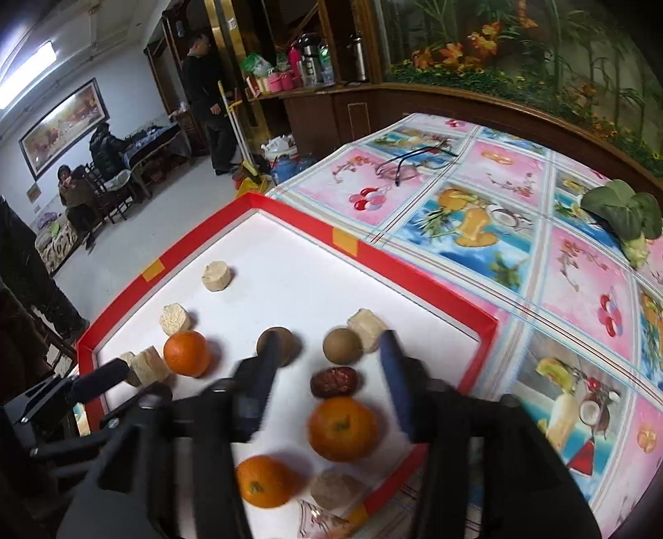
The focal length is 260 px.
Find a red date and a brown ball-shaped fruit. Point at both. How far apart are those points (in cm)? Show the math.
Red date: at (335, 380), depth ~ 12.7 cm
Brown ball-shaped fruit: at (342, 345), depth ~ 13.8 cm
Gap in the image plane ~ 1.8 cm
Depth gap = 13.8 - 12.7 = 1.1 cm
Straight-line distance = sqrt(gap in the image plane**2 + depth gap**2) = sqrt(1.8**2 + 1.1**2) = 2.1 cm
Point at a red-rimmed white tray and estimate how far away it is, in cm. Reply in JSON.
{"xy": [305, 275], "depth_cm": 19.7}
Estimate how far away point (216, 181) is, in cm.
232.1
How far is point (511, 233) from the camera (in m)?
0.199
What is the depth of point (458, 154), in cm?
31.0
